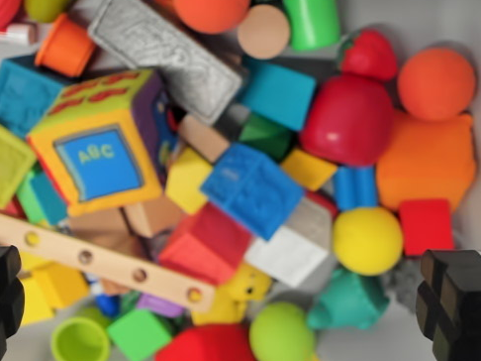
Prompt: To slide the teal rubber toy at 349,301 horizontally in the image until it touches the silver grey block at 166,54, which way does the teal rubber toy at 349,301 move, left or right?
1. right 2. left
Response: 2.

Prompt: Which direction would be a mistaken instruction for sliding from the teal rubber toy at 349,301 over to the silver grey block at 166,54 in this image, left or right?
1. left 2. right
Response: 2.

Prompt: If you spun the picture half a turn, which of the teal rubber toy at 349,301 or the silver grey block at 166,54 would sit lower in the frame?
1. the silver grey block 2. the teal rubber toy
Response: 1.

Prompt: Supposing the image were spun a quarter turn four times, would the small green ball at 282,333 lie to the left or right of the yellow ball at 367,240?
1. left 2. right
Response: 1.

